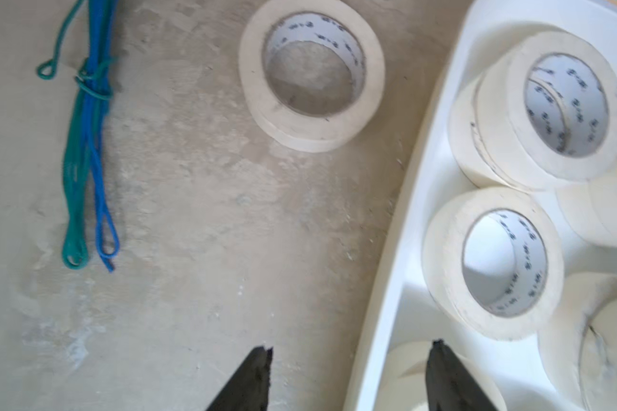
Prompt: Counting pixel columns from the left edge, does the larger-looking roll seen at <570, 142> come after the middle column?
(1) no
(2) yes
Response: (2) yes

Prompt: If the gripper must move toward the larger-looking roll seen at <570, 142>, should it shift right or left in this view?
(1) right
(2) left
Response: (1) right

